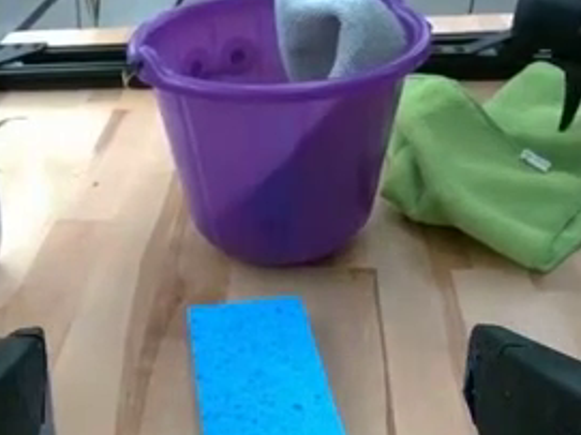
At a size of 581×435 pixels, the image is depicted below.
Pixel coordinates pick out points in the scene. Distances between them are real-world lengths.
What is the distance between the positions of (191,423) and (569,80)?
35.4 cm

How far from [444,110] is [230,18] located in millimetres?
158

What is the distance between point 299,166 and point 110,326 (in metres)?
0.140

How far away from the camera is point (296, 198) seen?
37.8cm

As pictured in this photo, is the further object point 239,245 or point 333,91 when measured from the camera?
point 239,245

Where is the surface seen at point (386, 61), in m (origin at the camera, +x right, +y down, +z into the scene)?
(0.049, -0.082, 0.376)

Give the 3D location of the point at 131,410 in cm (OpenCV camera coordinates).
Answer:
(-7.9, 9.6, 33.5)

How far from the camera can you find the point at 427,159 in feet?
1.513

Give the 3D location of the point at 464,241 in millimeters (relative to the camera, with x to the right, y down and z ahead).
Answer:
(107, 15, 454)

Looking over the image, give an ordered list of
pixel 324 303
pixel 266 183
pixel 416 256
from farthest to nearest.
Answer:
pixel 416 256 > pixel 324 303 > pixel 266 183

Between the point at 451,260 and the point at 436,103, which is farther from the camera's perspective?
the point at 436,103

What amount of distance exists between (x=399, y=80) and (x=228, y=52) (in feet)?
0.469

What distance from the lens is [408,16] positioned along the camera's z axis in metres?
0.402

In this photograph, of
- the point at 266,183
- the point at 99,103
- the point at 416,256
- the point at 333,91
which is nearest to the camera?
the point at 333,91

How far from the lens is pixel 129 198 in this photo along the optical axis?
0.501 metres

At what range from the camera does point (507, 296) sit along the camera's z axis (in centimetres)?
40.9

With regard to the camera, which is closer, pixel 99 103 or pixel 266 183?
pixel 266 183

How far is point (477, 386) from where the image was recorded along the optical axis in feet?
0.353

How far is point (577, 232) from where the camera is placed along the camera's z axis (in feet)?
1.493

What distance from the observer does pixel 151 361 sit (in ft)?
1.189

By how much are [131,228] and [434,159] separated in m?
0.204

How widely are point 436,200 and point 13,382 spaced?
1.262 ft

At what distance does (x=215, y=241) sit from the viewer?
42.0cm
